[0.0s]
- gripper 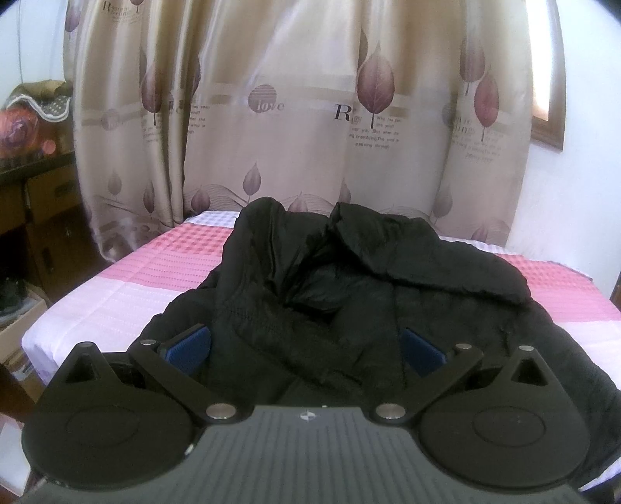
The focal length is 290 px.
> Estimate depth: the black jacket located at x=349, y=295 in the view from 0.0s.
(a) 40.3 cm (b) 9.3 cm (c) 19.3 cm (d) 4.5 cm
(a)
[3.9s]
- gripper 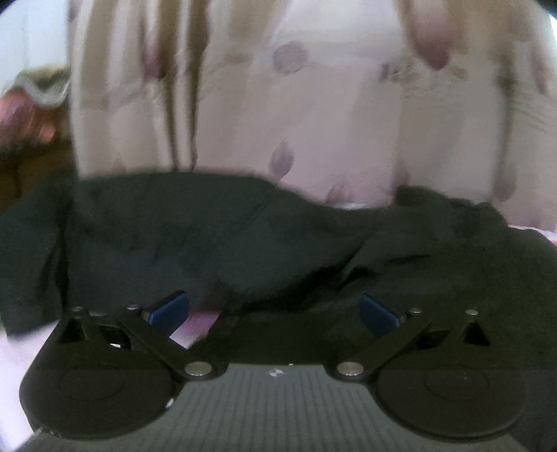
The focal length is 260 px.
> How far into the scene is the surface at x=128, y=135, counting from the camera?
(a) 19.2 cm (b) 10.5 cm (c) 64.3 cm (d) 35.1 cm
(c)
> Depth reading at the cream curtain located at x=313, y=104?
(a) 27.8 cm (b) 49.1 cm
(b)
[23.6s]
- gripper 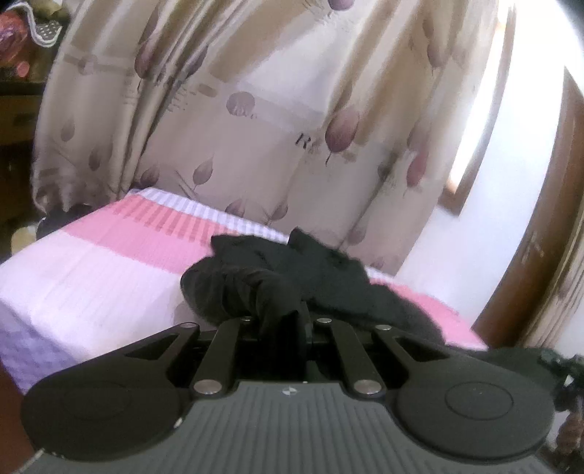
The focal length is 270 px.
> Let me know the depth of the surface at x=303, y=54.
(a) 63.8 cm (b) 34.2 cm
(a)
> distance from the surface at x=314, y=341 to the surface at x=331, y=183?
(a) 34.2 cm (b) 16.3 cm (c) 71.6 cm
(c)
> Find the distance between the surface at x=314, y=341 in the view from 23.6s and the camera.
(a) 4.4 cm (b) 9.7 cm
(b)
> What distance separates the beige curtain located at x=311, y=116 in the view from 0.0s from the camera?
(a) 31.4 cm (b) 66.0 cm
(b)
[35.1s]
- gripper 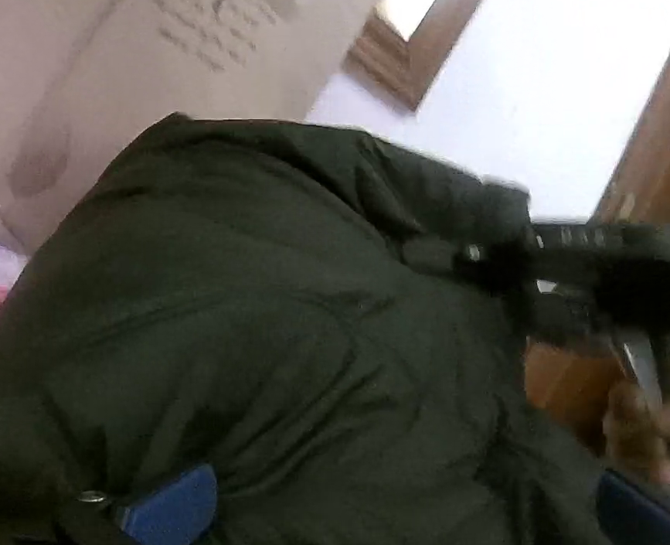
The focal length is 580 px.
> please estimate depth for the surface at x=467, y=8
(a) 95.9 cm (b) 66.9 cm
(b)
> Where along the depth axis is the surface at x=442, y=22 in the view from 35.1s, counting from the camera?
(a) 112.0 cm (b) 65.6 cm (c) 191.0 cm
(b)
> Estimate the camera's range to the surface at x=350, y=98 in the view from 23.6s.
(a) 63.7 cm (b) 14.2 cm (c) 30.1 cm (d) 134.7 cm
(a)
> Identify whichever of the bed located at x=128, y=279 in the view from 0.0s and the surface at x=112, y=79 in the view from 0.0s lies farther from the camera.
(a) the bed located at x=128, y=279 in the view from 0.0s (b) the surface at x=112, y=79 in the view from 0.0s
(b)
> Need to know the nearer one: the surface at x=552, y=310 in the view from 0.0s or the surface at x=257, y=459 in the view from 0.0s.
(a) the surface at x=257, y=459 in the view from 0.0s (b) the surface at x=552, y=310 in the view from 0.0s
(a)
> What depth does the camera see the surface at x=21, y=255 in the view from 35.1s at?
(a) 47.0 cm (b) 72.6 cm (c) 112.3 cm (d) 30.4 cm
(a)
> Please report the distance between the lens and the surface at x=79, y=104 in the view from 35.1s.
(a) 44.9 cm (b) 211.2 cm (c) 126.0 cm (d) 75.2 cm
(a)
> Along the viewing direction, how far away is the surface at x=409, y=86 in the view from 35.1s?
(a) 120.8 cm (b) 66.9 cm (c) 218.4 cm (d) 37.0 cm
(b)
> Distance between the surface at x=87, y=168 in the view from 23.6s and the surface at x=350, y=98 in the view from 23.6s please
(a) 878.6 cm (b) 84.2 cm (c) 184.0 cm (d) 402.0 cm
(b)
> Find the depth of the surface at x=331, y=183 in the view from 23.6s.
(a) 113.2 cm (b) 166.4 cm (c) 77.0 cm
(c)
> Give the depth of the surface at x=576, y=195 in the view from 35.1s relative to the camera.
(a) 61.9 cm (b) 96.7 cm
(b)
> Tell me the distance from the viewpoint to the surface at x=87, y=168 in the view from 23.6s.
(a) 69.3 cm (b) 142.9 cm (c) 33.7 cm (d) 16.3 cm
(a)
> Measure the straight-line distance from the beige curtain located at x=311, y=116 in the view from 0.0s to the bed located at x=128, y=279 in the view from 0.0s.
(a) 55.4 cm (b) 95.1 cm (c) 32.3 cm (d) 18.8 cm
(a)
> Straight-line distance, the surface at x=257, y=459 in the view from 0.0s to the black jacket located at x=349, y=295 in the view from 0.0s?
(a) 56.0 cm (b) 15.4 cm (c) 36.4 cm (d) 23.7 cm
(c)
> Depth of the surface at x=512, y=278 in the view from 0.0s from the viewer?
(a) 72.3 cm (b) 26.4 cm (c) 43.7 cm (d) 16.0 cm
(c)
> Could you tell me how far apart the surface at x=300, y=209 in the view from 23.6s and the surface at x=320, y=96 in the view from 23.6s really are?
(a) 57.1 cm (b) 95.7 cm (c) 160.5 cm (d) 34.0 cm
(d)
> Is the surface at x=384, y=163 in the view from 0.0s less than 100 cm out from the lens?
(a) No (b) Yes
(b)
